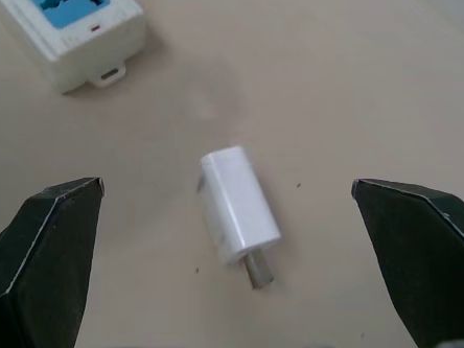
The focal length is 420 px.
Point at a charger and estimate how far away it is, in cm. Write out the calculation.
Pixel: (238, 212)
Endpoints: (213, 151), (266, 284)
Apparent size = √((266 − 213)² + (284 − 151)²) = 143 px
Physical size ≈ 6.4 cm
Distance from the camera = focal length × physical size / apparent size = 420 × 6.4 / 143 = 18.8 cm
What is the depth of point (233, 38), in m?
0.25
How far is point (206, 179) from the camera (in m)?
0.18
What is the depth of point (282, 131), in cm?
22.6
